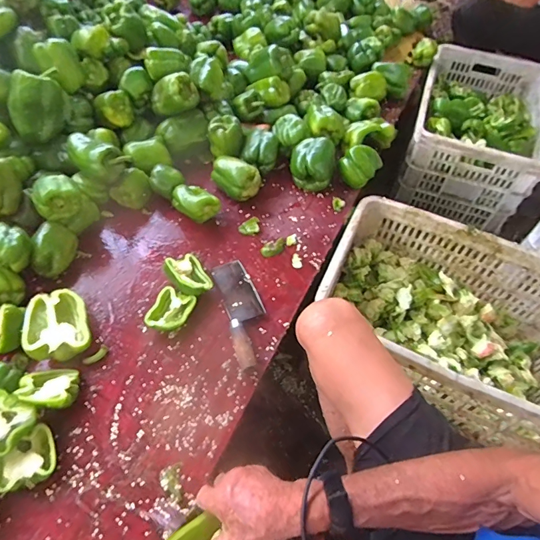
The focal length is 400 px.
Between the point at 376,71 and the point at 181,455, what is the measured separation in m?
1.000

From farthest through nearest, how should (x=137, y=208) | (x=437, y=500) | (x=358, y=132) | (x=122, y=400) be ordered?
1. (x=358, y=132)
2. (x=137, y=208)
3. (x=122, y=400)
4. (x=437, y=500)

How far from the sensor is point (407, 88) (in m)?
1.085

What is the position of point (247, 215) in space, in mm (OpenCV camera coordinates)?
(-50, -119, 865)

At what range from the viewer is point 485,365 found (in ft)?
2.833

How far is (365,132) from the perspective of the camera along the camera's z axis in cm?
95.4

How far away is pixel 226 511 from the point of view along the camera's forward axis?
443 mm

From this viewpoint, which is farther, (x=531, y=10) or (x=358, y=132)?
(x=531, y=10)

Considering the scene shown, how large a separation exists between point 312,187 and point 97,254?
1.565 feet

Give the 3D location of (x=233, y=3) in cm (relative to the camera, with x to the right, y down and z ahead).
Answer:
(-11.4, -82.5, 123.2)

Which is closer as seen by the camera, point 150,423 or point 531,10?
point 150,423

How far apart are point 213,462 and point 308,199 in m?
0.573

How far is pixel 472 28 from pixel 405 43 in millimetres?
179

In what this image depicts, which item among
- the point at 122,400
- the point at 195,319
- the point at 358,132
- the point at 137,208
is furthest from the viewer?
the point at 358,132

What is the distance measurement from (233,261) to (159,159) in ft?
0.930

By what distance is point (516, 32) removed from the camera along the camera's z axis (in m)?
1.089

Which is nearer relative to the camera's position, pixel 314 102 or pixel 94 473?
pixel 94 473

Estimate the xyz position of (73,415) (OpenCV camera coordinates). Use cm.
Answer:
(-29.8, 22.1, 60.4)

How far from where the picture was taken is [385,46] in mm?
1128

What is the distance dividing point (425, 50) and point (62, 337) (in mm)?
1173

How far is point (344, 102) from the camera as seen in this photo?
1022 millimetres

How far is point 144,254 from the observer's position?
2.582 ft

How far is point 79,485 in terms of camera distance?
554mm
